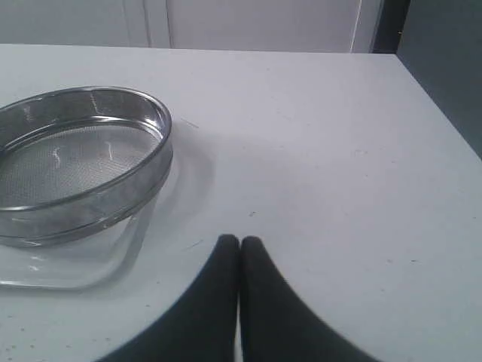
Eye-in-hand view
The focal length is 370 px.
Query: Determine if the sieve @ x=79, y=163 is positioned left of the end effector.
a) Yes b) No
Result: a
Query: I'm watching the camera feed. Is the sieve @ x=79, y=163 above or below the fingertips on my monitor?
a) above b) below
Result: a
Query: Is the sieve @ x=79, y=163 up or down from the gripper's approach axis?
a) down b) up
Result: a
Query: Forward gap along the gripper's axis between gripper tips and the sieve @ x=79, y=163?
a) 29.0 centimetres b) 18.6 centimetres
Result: a
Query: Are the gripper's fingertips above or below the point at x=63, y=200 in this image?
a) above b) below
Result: b
